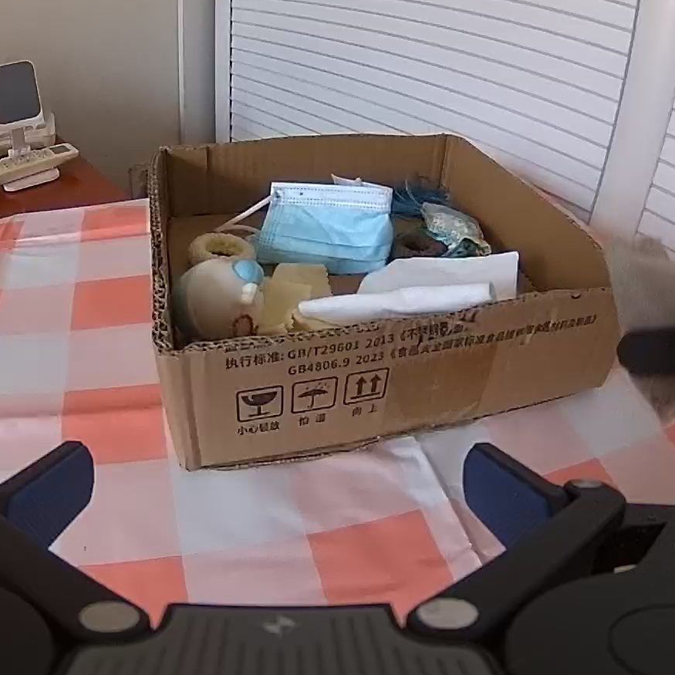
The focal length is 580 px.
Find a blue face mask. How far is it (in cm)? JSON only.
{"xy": [338, 226], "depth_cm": 37.5}
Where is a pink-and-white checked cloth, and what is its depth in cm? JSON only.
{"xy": [38, 345], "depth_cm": 33.9}
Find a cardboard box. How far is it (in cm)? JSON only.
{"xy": [299, 393], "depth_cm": 24.8}
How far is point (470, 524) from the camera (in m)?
0.245
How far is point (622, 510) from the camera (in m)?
0.080
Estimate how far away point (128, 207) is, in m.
0.492
